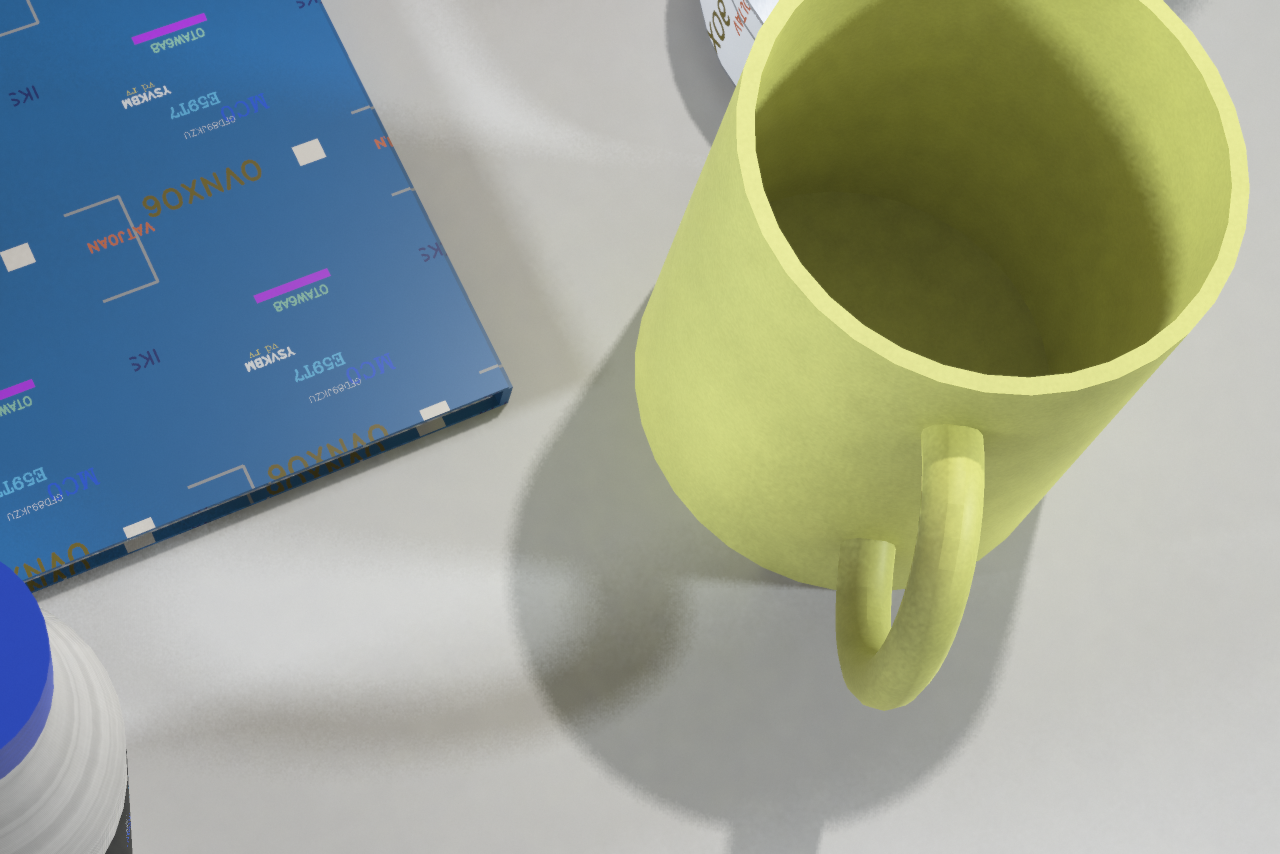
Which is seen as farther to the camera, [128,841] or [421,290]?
[421,290]

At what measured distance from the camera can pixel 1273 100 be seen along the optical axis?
22.37 inches

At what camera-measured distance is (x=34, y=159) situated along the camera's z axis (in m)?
0.508

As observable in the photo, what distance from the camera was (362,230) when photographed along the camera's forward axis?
51.4 centimetres

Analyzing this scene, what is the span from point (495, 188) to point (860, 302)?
0.246 ft

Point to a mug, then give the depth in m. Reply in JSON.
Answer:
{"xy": [952, 251], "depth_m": 0.538}

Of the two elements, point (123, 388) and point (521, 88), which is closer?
point (123, 388)

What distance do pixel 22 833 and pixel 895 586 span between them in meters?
0.206

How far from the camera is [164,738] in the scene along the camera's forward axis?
48.2 centimetres

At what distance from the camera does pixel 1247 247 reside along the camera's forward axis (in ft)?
1.819

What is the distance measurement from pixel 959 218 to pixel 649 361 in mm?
74

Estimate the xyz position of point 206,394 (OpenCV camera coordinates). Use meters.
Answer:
(-0.079, -0.006, 0.497)

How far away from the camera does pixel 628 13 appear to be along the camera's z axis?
55.1cm

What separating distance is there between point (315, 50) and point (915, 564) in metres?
0.172

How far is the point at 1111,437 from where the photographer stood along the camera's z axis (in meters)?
0.534

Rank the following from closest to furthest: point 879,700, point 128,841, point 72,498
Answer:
point 128,841, point 879,700, point 72,498

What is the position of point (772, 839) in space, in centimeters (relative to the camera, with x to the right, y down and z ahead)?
(2.4, 7.5, 49.4)

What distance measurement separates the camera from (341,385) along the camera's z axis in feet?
1.647
